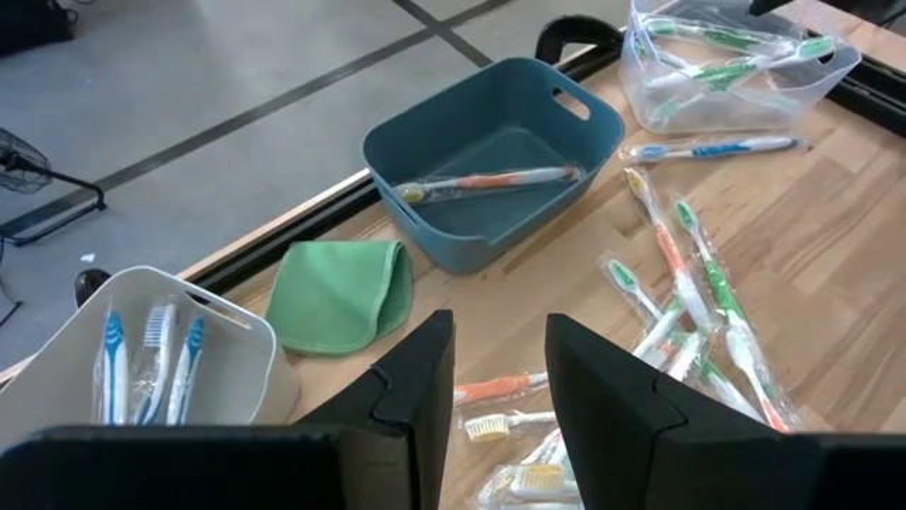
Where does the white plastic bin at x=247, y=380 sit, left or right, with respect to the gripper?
Left

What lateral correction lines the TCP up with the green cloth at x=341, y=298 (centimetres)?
Left 10.3 cm

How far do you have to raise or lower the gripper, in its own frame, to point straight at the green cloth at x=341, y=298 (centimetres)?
Down 10.1 cm

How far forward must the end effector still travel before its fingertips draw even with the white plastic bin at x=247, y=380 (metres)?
0.192 m

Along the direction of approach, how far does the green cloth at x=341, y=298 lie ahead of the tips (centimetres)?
24.0 cm

